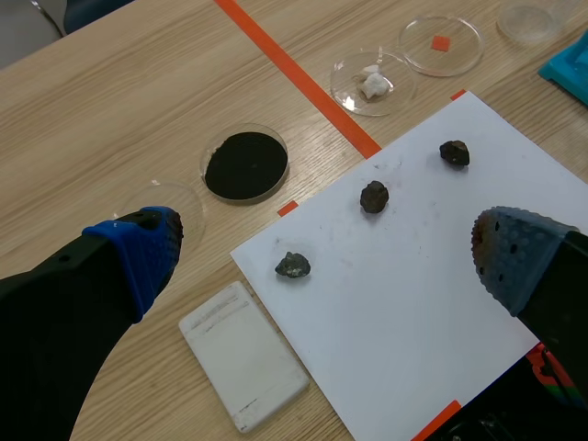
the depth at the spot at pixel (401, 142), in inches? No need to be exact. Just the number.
14
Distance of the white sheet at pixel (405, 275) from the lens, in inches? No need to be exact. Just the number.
12
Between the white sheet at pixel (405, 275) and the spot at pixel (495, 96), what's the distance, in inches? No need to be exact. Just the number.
9
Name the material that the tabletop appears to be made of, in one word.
Wood
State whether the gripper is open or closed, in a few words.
It is open.
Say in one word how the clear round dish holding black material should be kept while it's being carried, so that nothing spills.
Level
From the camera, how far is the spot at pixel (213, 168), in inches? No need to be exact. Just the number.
14
